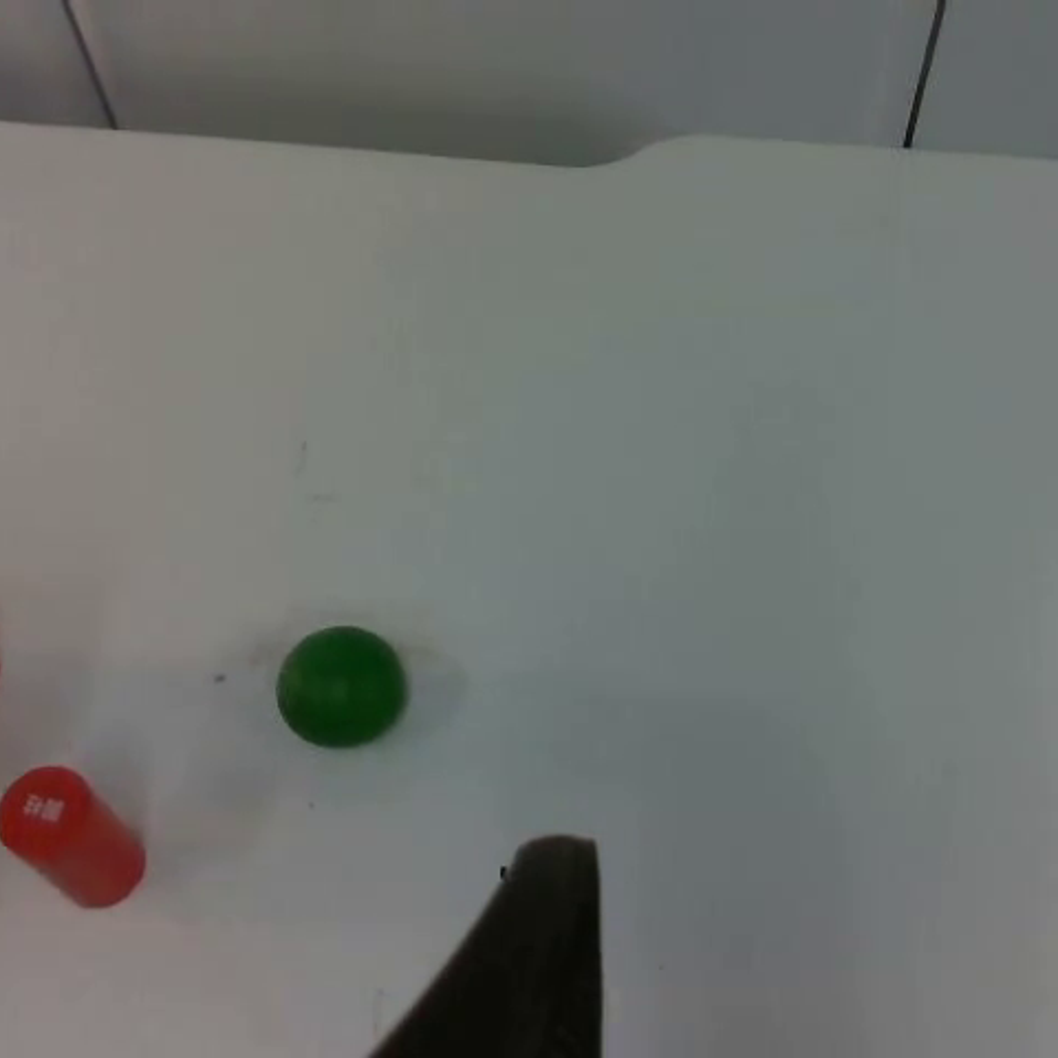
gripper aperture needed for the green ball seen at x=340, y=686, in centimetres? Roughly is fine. 4cm.
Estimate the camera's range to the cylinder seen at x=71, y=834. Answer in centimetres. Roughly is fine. 41cm.
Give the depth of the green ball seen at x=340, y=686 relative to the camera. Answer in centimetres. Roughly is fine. 46cm.
